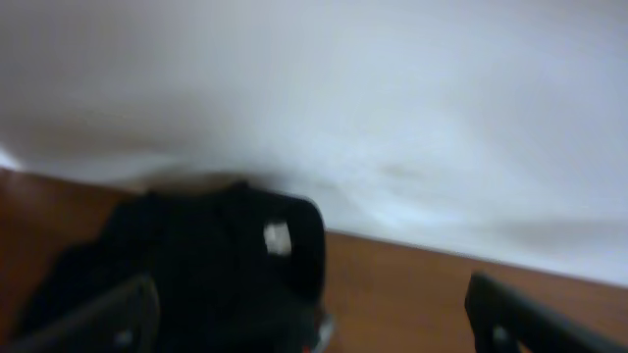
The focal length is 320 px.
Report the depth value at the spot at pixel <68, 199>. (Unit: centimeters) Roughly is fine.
Looking through the camera, the spot at pixel <68, 199> is about 45 cm away.
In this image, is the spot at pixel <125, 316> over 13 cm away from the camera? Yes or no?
No.
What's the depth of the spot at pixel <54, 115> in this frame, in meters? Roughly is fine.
Seen from the camera, the spot at pixel <54, 115> lies at a depth of 0.36 m.
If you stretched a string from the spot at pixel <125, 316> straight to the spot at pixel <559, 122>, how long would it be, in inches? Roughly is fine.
The distance separating the spot at pixel <125, 316> and the spot at pixel <559, 122> is roughly 13 in.
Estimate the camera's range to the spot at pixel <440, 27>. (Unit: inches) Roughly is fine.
The camera sees the spot at pixel <440, 27> at a depth of 8 in.
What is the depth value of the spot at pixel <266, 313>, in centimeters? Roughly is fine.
The camera sees the spot at pixel <266, 313> at a depth of 30 cm.
